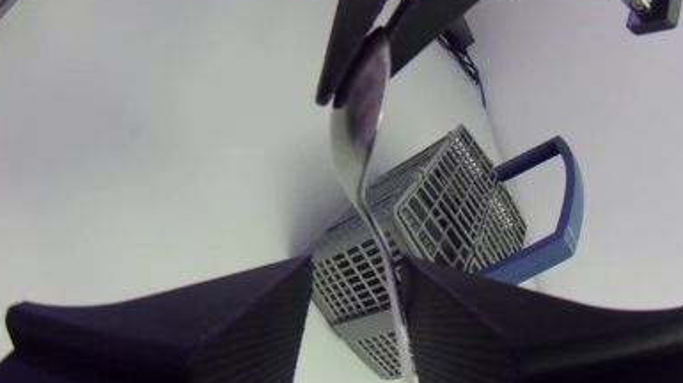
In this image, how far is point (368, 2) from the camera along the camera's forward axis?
7.7 cm

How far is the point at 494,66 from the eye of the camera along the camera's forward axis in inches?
38.78

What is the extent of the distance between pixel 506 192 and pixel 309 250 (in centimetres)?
23.6

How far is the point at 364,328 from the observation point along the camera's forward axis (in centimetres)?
30.6

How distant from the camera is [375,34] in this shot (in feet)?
0.27

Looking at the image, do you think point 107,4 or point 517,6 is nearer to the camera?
point 107,4

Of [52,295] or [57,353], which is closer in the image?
[57,353]

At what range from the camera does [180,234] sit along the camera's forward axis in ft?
0.90

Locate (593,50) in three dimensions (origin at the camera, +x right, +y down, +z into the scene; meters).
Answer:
(0.578, -0.316, 0.754)

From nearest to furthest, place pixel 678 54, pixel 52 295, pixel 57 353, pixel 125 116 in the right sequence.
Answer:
1. pixel 57 353
2. pixel 52 295
3. pixel 125 116
4. pixel 678 54

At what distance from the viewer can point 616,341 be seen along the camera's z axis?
0.121ft

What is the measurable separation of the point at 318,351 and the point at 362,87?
27.7 centimetres

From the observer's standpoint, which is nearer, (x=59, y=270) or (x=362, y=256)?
(x=59, y=270)

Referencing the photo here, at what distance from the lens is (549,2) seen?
88.8 centimetres

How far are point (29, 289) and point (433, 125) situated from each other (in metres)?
0.63

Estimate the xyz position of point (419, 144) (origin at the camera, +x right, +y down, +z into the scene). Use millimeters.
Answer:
(119, -71, 605)

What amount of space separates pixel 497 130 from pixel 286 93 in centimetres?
65.8

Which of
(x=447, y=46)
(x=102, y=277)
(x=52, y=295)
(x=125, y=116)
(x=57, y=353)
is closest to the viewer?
(x=57, y=353)

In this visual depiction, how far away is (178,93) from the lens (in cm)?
32.3

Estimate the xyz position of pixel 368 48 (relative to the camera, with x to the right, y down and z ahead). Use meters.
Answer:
(0.005, -0.030, 0.081)

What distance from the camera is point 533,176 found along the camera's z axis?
31.73 inches

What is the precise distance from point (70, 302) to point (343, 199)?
0.936 feet

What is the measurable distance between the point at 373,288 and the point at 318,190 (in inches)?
5.43
